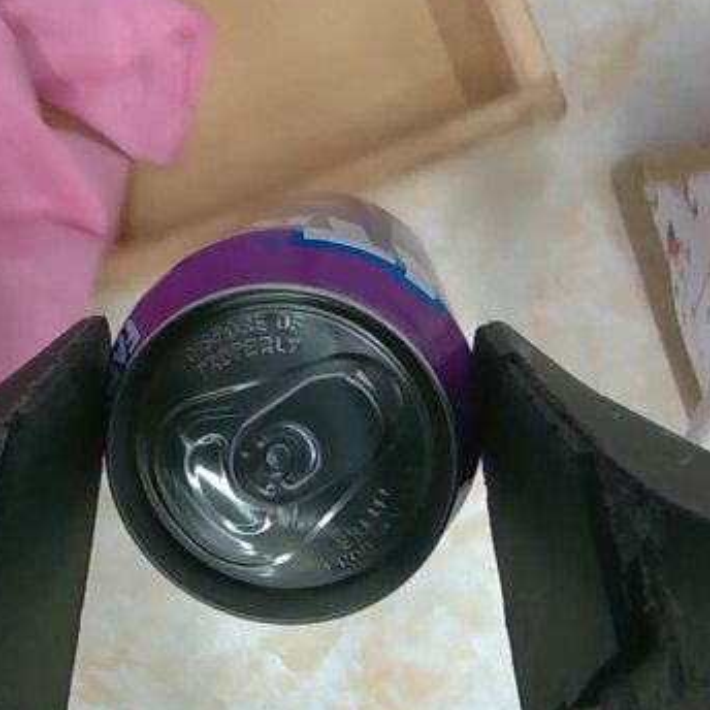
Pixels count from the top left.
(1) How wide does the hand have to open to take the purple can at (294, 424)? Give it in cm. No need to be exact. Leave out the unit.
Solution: 6
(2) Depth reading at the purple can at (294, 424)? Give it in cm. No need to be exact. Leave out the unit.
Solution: 12
